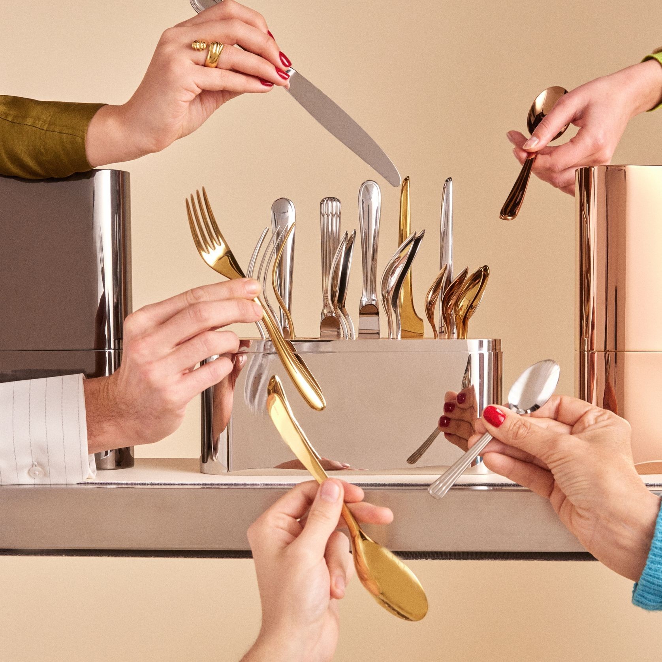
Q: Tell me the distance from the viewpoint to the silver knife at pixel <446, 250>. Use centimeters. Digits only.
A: 98.5
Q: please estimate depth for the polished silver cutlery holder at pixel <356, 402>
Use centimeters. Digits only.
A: 92.6
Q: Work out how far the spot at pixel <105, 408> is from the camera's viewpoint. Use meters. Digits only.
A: 0.957
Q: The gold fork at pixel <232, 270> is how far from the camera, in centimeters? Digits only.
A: 94.1
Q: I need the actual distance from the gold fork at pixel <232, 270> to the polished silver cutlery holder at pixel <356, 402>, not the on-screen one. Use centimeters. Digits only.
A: 15.0
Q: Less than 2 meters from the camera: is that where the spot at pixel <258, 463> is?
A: yep
